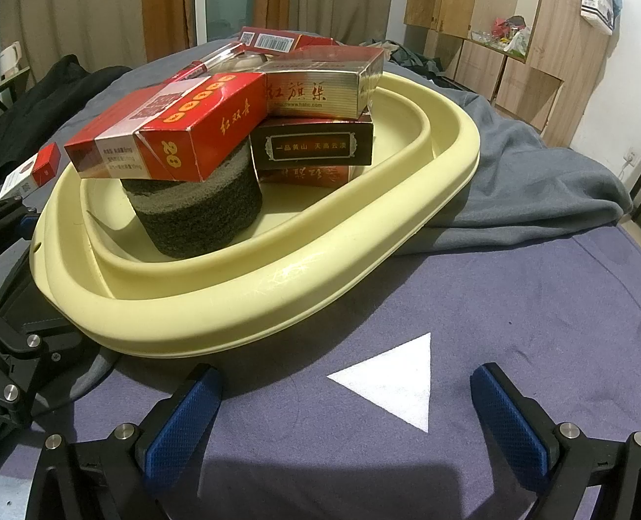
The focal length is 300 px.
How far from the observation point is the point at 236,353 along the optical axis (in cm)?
11.2

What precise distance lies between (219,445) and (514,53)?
1.76 meters

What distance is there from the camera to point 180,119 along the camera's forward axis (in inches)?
3.62

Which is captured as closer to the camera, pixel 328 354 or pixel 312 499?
pixel 312 499

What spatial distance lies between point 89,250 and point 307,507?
137mm

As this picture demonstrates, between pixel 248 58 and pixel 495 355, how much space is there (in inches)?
10.03

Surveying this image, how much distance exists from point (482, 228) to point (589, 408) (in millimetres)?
103

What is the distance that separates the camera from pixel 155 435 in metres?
0.06

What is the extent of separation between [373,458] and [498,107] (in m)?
1.71

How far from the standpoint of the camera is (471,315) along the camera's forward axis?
115 mm

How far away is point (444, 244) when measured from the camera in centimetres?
13.4

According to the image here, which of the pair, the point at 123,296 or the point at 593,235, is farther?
the point at 593,235

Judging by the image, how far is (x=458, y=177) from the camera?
0.11 metres

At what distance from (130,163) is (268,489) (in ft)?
0.44

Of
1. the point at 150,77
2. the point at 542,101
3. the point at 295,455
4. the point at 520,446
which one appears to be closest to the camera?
the point at 520,446

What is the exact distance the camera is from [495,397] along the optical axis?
80 mm

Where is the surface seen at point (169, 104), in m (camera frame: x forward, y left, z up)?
(0.105, 0.065, 0.066)

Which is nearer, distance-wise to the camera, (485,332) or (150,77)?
(485,332)

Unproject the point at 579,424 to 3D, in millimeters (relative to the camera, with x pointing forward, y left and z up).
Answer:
(73, -103, -65)

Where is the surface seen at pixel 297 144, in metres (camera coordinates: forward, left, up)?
(0.130, 0.011, 0.052)

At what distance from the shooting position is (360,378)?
103mm

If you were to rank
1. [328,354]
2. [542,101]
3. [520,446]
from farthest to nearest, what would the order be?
[542,101] → [328,354] → [520,446]

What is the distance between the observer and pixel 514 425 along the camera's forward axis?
6.6 cm
